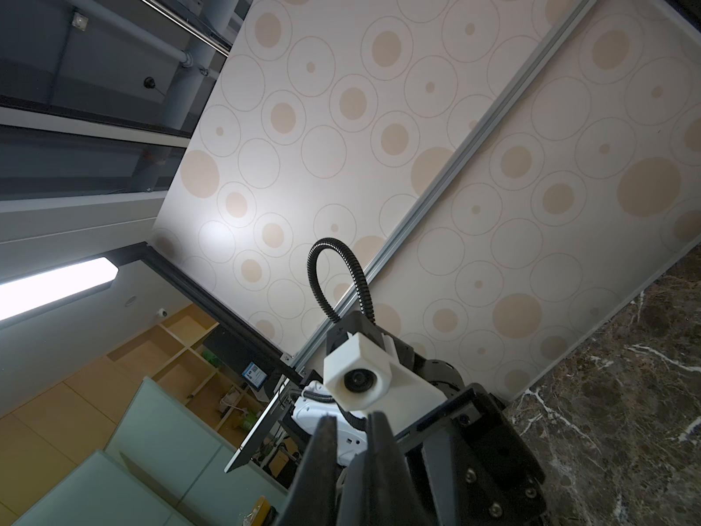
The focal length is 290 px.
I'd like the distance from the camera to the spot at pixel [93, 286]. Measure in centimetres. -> 60.4
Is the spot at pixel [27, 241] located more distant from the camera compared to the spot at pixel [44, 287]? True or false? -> true
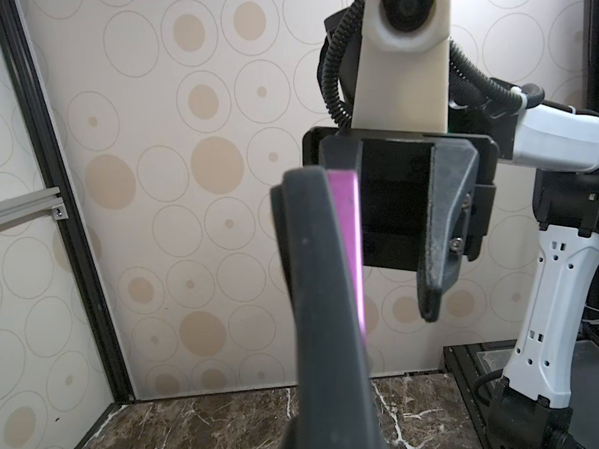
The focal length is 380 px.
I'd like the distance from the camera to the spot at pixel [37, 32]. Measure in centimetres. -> 73.0
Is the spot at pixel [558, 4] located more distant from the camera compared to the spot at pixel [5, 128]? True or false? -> false
